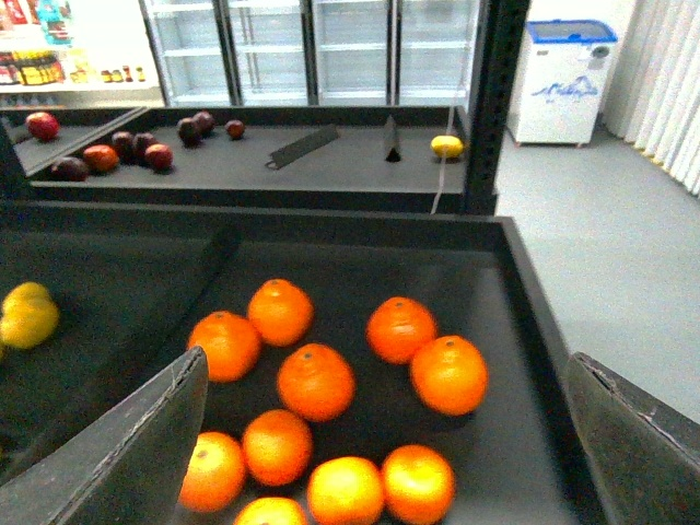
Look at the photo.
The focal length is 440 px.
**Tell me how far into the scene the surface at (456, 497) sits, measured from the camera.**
46.2 centimeters

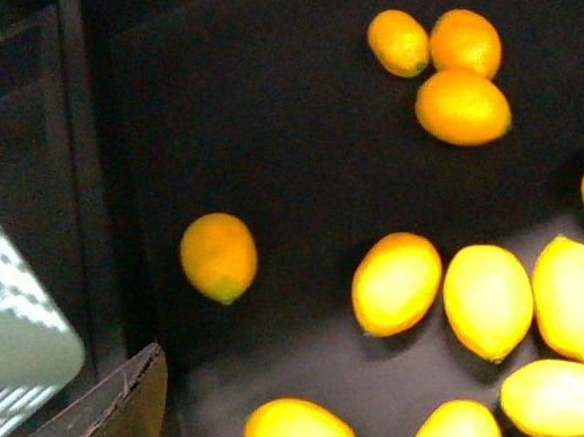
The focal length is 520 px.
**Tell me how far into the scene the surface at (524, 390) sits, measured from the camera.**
32.6 centimeters

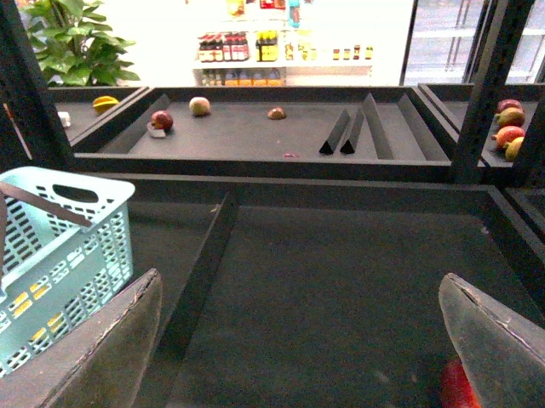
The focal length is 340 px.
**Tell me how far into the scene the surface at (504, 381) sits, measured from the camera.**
7.6 centimeters

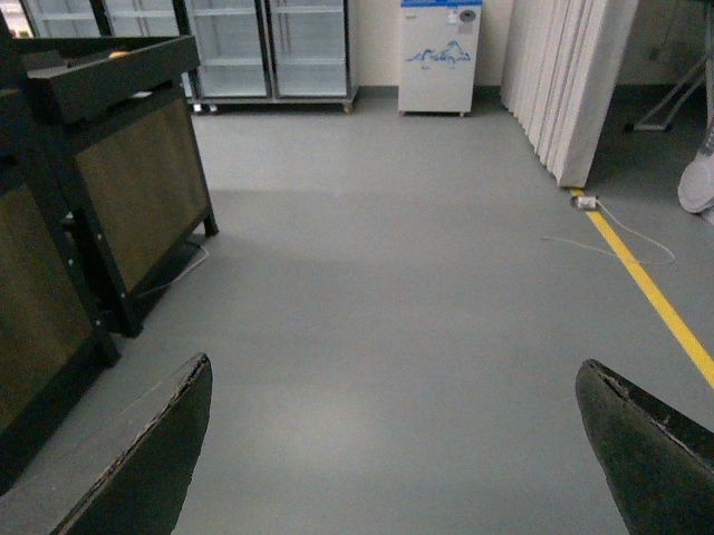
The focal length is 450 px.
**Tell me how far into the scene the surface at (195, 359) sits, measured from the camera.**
9.4 centimeters

